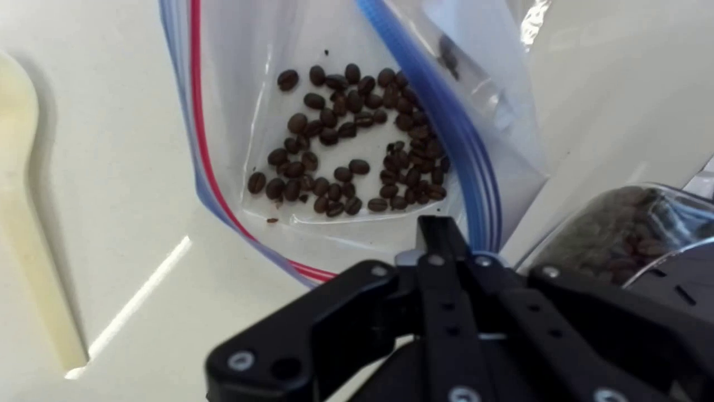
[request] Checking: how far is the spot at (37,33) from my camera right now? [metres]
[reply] ~0.168 m
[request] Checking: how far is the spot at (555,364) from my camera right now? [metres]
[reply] ~0.077 m
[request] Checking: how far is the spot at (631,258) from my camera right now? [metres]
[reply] ~0.173 m
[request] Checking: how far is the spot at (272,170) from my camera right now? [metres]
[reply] ~0.208 m
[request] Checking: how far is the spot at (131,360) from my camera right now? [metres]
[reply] ~0.207 m
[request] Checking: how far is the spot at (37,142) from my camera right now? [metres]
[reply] ~0.175 m
